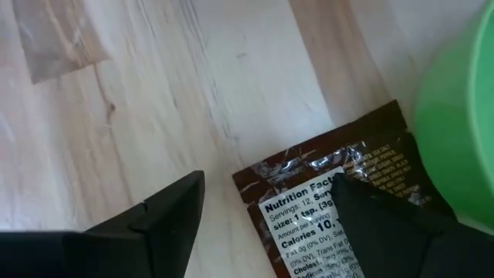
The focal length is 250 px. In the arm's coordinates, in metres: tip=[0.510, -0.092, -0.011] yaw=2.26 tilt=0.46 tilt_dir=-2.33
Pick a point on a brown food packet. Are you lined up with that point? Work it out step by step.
Brown food packet: at (306, 219)
Spot straight below the gripper: (271, 182)
Offset right in the picture ≈ 0.014 m
Offset up in the picture ≈ -0.015 m
Picture right, in the arm's axes = (cos(yaw), sin(yaw)) = (cos(2.26), sin(2.26)) = (-0.636, 0.772)
Picture up, in the arm's axes = (-sin(yaw), cos(yaw)) = (-0.772, -0.636)
Move = offset right · picture right + offset up · picture up = 0.014 · (-0.636, 0.772) + (-0.015) · (-0.772, -0.636) = (0.003, 0.020) m
Goal = tip + move = (0.510, -0.092) + (0.003, 0.020) = (0.513, -0.072) m
Length of the move = √(0.003² + 0.020²) = 0.02022 m
Lined up (within 0.02 m)? 0.02022 ≥ 0.02, so no
